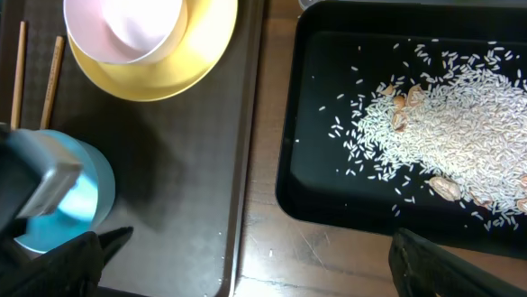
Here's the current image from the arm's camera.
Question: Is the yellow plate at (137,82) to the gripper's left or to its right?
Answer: left

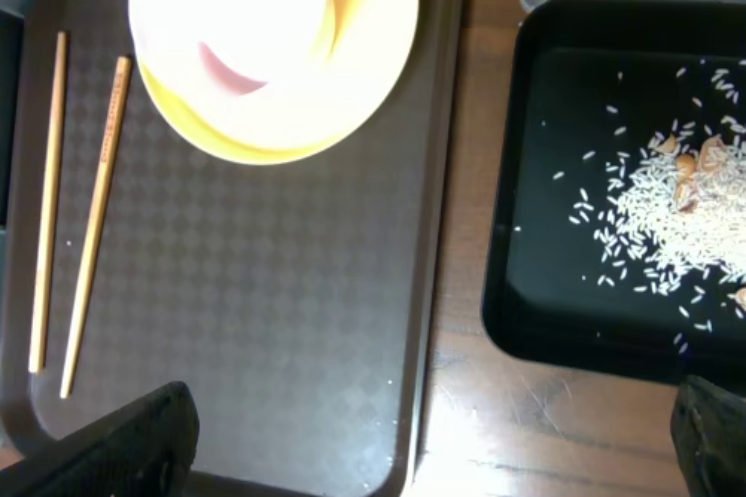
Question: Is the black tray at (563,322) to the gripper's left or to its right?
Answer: right

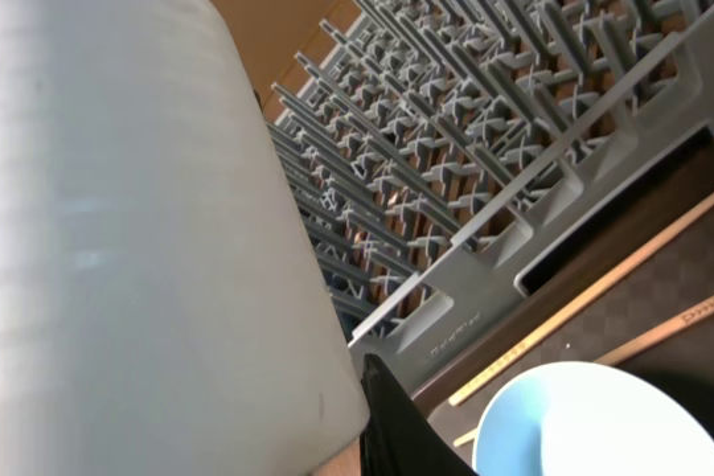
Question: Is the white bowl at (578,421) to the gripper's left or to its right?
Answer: right

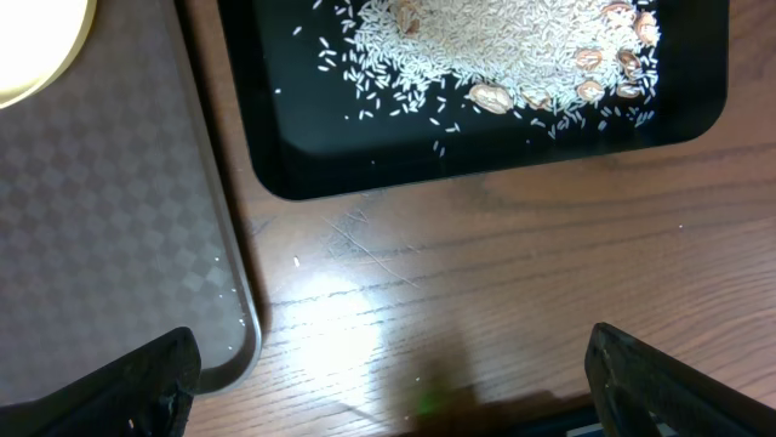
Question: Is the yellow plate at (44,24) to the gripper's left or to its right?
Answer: left

